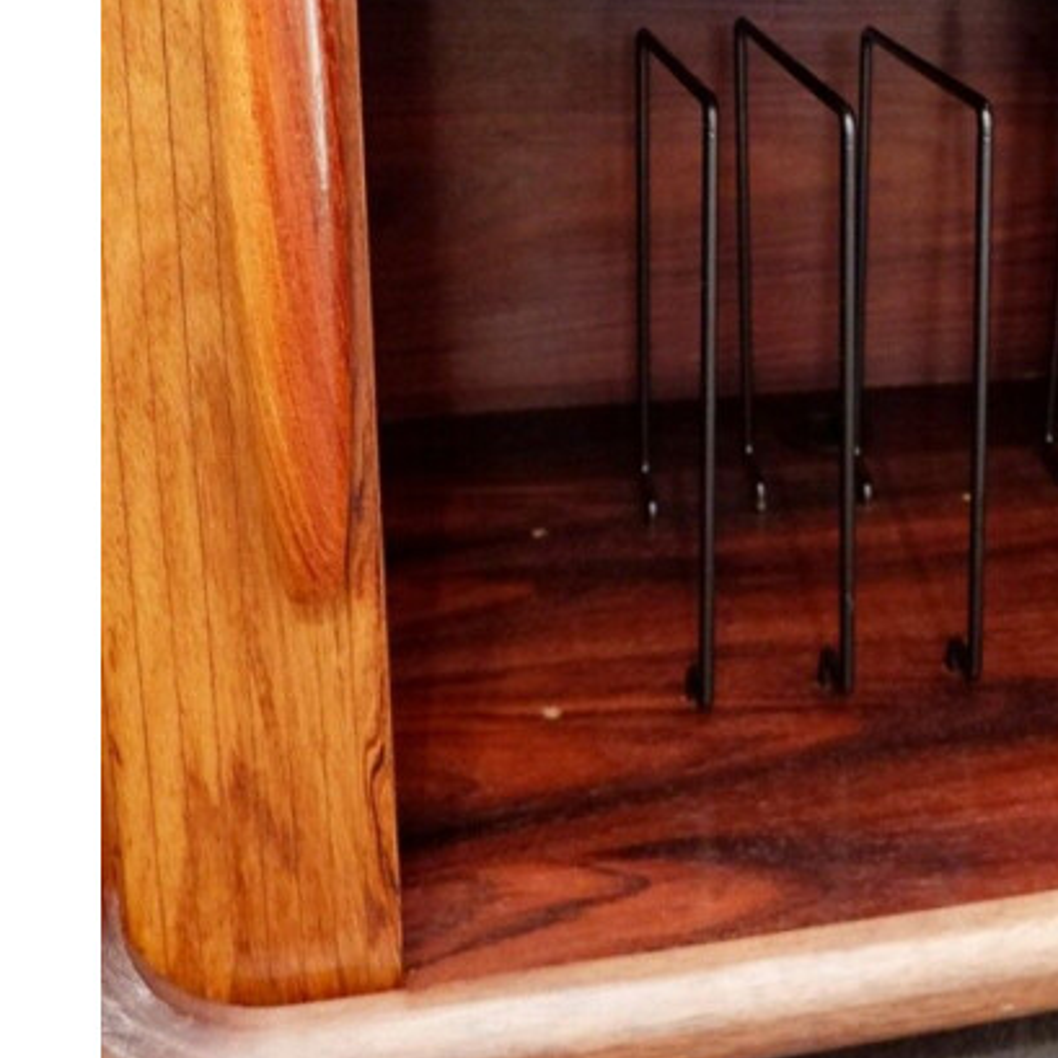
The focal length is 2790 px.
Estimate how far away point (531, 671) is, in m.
1.118
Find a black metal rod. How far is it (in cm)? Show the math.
Pixel: (707, 324)
Opposite edges: (645, 29), (707, 707)
Size in the image = √((707 - 645)² + (707 - 29)²) = 681 px
True size ≈ 26.8 cm
Depth = focal length × true size / size in the image = 2790 × 26.8 / 681 = 109.8 cm
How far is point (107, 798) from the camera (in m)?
0.894
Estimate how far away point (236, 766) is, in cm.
90.4
